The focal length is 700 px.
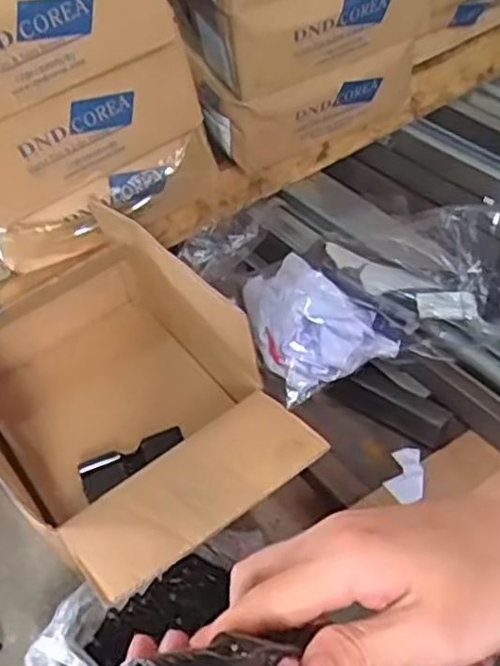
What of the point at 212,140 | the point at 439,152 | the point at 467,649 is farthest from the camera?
the point at 439,152

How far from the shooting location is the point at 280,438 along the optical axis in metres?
0.75

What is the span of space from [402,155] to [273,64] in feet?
1.13

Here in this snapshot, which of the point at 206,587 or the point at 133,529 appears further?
the point at 206,587

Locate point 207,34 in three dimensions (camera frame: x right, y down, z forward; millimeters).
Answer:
(-58, -408, 923)

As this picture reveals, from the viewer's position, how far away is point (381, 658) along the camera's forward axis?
288 millimetres

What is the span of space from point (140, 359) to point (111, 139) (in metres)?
0.30

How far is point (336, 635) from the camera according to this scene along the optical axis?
29.3 centimetres

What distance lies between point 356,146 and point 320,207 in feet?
0.46

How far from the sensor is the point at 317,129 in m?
1.02

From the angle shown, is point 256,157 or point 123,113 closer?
point 123,113

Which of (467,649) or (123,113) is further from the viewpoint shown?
(123,113)

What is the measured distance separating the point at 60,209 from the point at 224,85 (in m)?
0.28

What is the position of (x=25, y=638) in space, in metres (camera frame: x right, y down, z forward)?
(-0.252, 0.339, 0.808)

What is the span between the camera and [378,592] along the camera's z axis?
298 millimetres

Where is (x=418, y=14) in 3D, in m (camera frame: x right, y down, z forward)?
(0.253, -0.477, 1.017)

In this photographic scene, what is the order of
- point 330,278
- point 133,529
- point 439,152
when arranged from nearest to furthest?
1. point 133,529
2. point 330,278
3. point 439,152

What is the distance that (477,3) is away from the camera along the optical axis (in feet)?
3.58

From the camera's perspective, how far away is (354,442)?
0.91 meters

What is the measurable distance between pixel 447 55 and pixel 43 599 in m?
1.01

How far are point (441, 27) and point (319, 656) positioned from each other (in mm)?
1062

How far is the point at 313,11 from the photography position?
0.85 m

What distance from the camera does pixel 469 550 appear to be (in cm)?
30.3
